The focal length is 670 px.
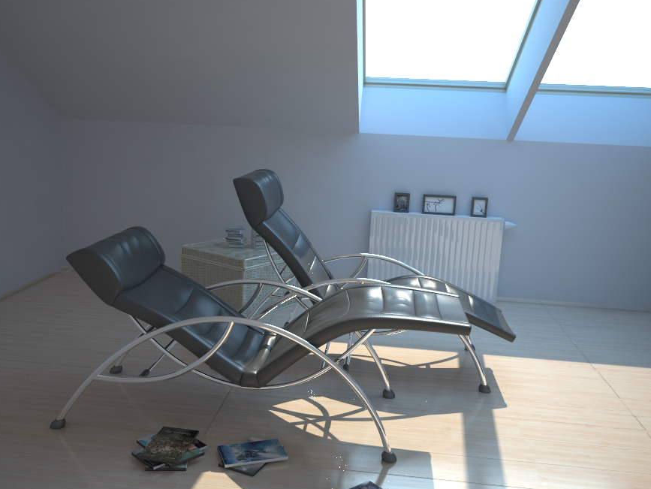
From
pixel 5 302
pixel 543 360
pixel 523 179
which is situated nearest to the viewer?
pixel 543 360

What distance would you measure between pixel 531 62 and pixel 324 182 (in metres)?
2.10

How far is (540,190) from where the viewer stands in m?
6.11

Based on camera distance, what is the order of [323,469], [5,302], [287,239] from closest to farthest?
1. [323,469]
2. [287,239]
3. [5,302]

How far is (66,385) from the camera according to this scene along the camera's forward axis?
155 inches

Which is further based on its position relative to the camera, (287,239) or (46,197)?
(46,197)

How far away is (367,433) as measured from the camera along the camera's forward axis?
3569mm

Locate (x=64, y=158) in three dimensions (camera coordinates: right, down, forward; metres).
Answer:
(-2.56, -0.84, 6.46)

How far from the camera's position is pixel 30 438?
3307 mm

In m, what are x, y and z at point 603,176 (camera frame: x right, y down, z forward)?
(2.49, -0.61, 6.03)

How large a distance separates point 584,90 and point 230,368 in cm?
450

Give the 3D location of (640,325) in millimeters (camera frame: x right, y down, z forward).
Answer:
(2693, 694, 5784)

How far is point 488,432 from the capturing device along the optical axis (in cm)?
366

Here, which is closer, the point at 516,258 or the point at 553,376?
the point at 553,376

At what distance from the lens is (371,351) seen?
3.99m

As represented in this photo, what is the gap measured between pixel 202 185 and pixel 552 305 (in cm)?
350

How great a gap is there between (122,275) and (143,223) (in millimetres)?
3245

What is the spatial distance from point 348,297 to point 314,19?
6.65 ft

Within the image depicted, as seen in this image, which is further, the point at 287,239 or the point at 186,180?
the point at 186,180

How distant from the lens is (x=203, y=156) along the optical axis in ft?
20.8

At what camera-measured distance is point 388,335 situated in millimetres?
5176

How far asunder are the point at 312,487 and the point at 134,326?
2525 millimetres

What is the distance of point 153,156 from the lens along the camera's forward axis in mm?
6375
